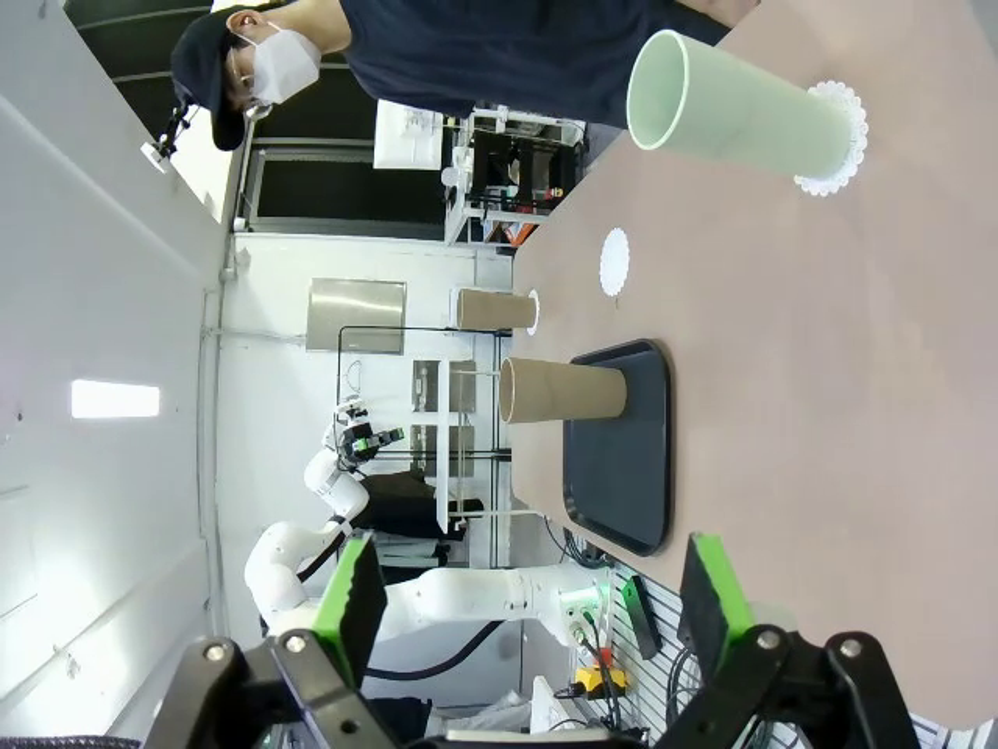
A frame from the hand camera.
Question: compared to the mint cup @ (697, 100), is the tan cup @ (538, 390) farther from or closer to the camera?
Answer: Farther

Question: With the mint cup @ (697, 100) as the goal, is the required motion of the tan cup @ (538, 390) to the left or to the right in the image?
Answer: Right

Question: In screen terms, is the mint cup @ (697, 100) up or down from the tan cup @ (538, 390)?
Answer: Up

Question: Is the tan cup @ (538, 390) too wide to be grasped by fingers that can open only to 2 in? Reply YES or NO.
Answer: YES

